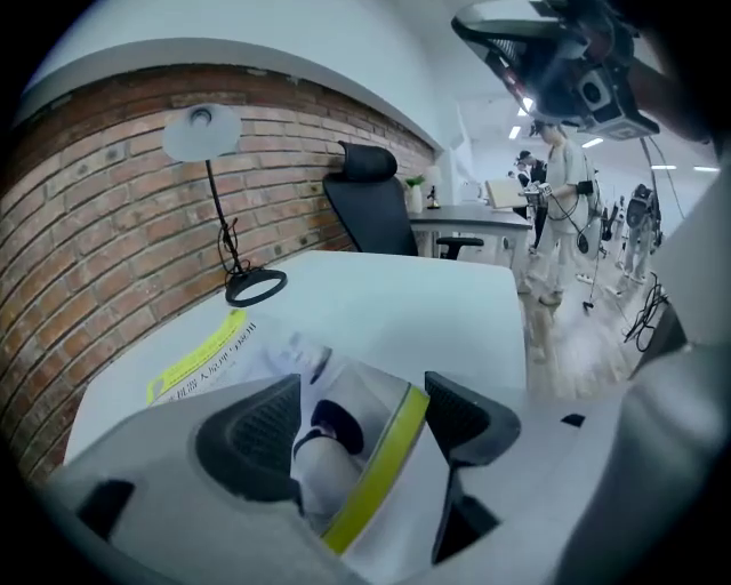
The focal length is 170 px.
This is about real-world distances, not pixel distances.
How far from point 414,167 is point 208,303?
1.664 metres

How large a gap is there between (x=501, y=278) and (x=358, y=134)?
0.954 meters

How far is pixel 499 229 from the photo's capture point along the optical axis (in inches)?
27.37

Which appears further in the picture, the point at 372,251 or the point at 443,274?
the point at 372,251

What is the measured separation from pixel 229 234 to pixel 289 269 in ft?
0.608

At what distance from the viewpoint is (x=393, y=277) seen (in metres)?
0.317

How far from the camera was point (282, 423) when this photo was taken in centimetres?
6.4

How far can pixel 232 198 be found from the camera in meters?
0.385

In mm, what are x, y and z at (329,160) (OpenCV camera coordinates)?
(-149, -562, 620)

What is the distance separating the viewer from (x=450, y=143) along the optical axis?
1531mm

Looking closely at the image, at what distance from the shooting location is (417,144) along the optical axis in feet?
4.188

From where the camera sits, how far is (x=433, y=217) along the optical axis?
92.3 cm

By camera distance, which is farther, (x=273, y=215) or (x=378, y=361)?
(x=273, y=215)

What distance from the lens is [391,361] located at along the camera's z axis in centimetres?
16.2

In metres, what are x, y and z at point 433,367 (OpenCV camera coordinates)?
(0.064, 0.070, 0.147)

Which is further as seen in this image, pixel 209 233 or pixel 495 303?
pixel 209 233

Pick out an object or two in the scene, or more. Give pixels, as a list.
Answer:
- book (218, 349)

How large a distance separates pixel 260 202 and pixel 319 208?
23.8cm
